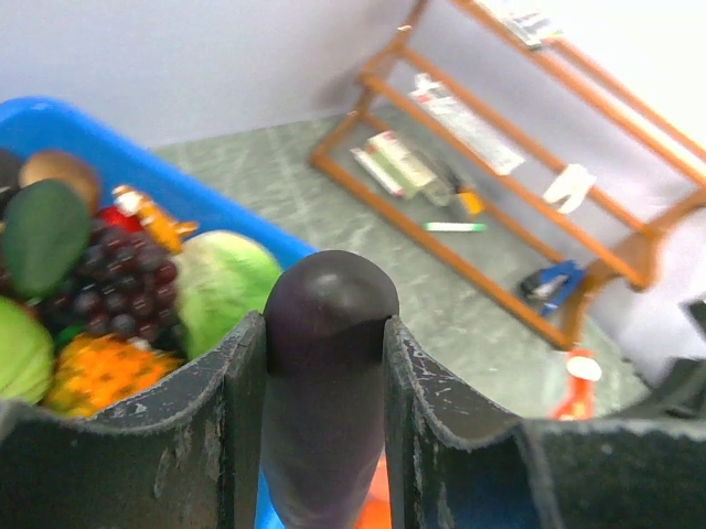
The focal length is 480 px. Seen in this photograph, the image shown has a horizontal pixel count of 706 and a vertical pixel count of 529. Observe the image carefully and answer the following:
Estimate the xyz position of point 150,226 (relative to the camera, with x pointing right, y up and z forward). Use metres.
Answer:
(-0.191, 0.036, 0.446)

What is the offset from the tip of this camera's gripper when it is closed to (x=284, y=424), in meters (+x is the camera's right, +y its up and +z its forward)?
(-0.015, -0.033, 0.004)

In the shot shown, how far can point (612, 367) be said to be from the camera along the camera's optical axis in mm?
774

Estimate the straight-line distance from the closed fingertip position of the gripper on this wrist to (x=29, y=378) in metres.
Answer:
0.287

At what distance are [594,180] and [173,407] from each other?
0.821 m

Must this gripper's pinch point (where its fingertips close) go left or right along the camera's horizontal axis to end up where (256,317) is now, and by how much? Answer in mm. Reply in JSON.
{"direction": "left", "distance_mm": 20}

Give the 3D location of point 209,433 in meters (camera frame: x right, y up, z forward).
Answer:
(-0.023, -0.027, 0.075)

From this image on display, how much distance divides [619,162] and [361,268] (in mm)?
733

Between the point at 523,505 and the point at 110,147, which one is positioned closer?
the point at 523,505

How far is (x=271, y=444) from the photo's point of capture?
161 millimetres

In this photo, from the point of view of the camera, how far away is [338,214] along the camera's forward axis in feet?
2.307

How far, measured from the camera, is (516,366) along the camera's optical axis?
686mm

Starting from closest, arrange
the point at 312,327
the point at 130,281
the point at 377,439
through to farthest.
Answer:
the point at 312,327
the point at 377,439
the point at 130,281

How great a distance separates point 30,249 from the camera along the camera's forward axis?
1.126 feet

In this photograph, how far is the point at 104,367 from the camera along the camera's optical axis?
1.185ft

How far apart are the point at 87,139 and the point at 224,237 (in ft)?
0.537

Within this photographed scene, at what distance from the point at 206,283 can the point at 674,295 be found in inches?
28.65

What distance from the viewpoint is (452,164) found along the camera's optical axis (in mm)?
868

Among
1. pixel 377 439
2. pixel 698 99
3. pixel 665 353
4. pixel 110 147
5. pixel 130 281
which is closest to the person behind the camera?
pixel 377 439

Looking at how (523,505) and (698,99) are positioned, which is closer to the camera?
(523,505)

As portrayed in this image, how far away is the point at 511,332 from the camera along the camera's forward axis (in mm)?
719

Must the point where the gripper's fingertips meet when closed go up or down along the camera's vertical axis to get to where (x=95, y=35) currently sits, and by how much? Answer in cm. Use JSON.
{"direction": "up", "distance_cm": 24.5}

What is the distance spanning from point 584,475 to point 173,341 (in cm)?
43.0

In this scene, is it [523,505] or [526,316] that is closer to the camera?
[523,505]

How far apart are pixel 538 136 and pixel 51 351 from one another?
29.75 inches

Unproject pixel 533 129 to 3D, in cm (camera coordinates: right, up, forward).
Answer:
(30.4, 22.8, 80.5)

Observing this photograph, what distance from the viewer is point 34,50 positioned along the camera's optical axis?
44.2 cm
